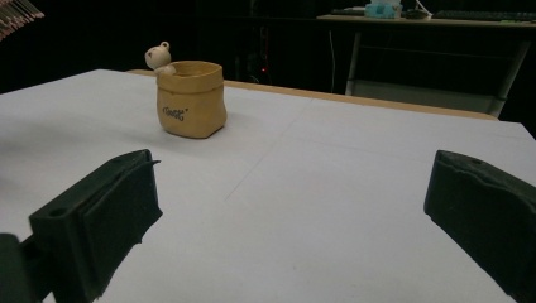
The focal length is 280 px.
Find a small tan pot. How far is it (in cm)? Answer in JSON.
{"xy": [190, 105], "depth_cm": 30.8}
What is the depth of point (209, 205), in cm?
22.9
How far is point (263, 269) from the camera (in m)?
0.176
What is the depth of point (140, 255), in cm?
18.4
